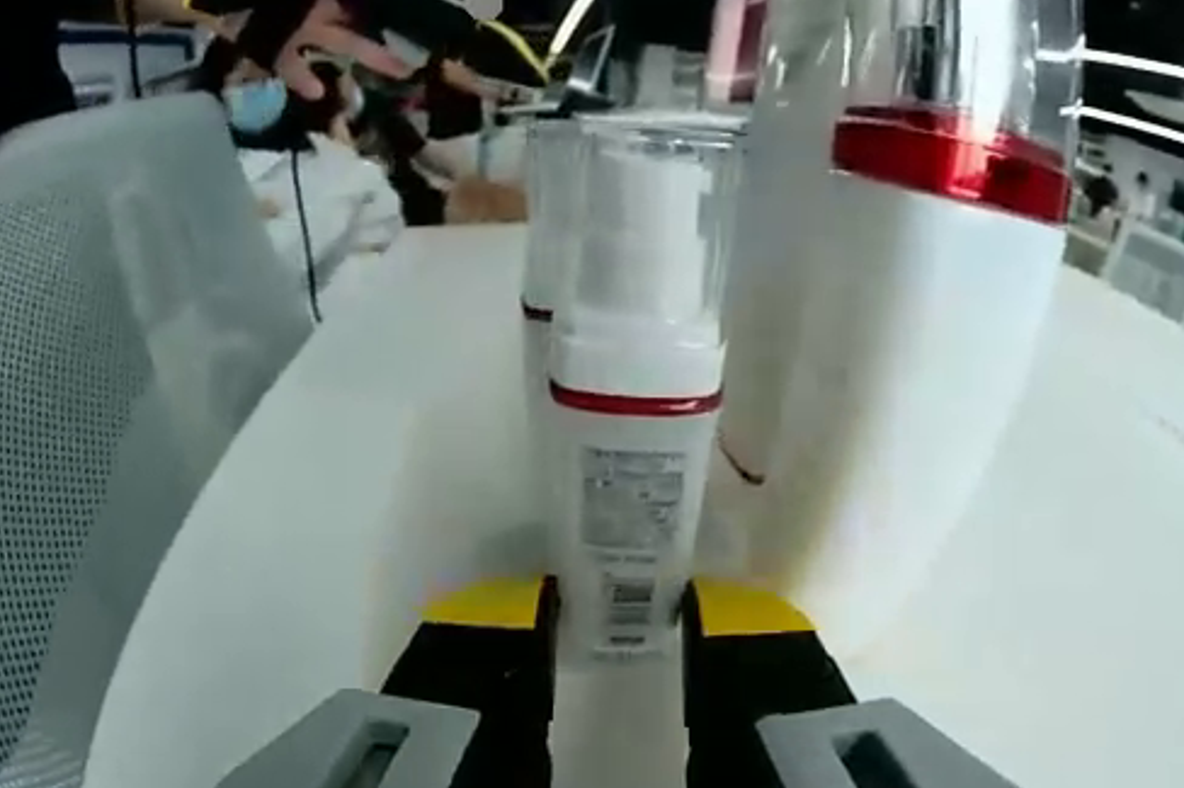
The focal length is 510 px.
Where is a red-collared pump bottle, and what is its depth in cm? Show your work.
Pixel: (636, 350)
Edges: (552, 379), (718, 394)
Apparent size = √((718 - 552)² + (394 - 379)²) = 167 px
Actual size ≈ 2.6 cm
Depth = focal length · actual size / apparent size = 510 · 2.6 / 167 = 7.9 cm
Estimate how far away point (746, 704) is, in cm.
6.1
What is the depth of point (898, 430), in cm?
7.2
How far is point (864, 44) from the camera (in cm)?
8.0
